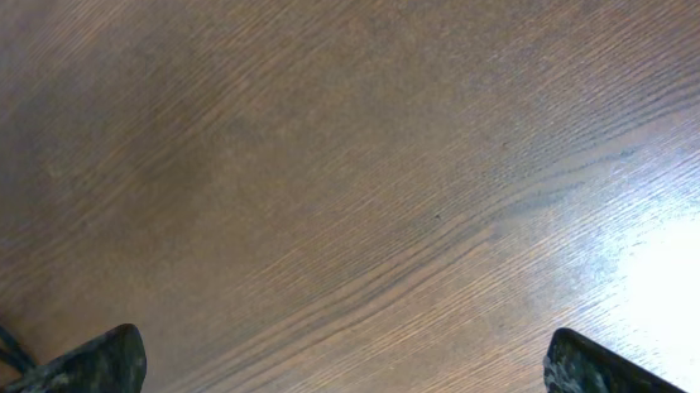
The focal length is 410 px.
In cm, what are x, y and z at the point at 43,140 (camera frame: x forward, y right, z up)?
(30.5, -23.2, 4.2)

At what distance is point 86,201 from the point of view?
30.8cm

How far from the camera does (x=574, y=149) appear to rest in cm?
26.3

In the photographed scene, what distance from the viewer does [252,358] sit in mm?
308

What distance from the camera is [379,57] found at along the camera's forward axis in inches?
10.61

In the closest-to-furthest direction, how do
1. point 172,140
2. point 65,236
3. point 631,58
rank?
point 631,58, point 172,140, point 65,236

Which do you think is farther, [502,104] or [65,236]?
[65,236]

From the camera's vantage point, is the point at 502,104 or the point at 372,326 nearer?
the point at 502,104

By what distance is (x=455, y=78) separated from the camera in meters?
0.266

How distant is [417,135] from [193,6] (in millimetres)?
175

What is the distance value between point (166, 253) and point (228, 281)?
52mm

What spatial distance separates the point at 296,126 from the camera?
282 millimetres

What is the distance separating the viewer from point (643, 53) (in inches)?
9.89

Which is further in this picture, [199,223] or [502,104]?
[199,223]

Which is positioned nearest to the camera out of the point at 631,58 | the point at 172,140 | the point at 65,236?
the point at 631,58

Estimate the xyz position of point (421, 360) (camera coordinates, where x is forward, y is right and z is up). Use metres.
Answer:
(0.293, 0.051, -0.119)

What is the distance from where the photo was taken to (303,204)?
288 mm

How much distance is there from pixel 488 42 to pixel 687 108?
127 millimetres

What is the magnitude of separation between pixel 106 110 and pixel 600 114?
1.103 feet

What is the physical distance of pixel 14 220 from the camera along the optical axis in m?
0.317

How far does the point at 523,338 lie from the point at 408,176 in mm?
138

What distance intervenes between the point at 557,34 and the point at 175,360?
357 mm

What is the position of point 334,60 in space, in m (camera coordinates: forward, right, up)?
(0.273, -0.011, 0.090)
